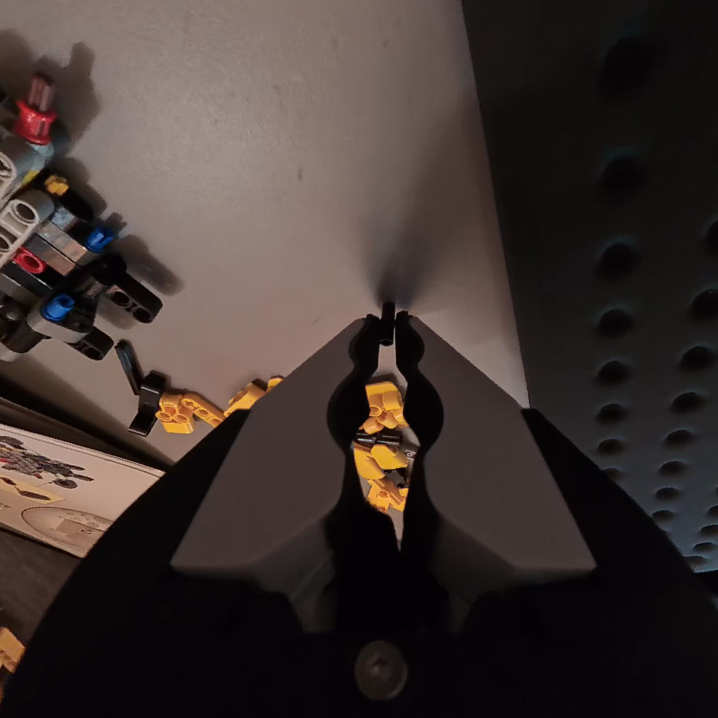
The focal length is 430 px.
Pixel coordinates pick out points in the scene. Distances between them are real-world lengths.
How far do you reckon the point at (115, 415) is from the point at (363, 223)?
16.9cm
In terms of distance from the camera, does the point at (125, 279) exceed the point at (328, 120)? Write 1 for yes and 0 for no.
1
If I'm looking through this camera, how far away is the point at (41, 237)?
14.1cm
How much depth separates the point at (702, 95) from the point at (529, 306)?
4.7cm
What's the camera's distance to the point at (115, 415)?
22.4cm
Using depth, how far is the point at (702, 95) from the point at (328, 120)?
8.2cm
